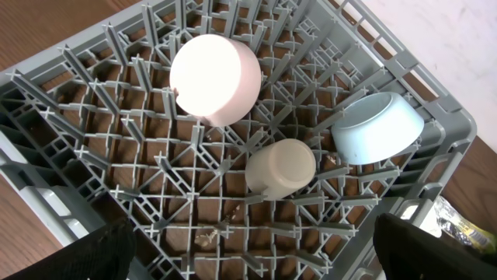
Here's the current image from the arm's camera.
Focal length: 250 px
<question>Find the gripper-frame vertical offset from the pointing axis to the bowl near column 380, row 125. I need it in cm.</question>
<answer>down 4.4</answer>
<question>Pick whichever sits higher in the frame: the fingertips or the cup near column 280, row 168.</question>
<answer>The cup near column 280, row 168.</answer>
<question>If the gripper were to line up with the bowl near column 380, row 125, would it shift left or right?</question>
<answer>right</answer>
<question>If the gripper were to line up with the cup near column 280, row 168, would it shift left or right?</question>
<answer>right</answer>
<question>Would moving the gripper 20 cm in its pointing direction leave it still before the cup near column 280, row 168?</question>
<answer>No.</answer>
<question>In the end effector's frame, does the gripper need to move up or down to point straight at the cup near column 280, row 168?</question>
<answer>down</answer>
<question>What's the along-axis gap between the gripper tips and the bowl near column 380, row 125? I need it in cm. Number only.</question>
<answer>20.7</answer>
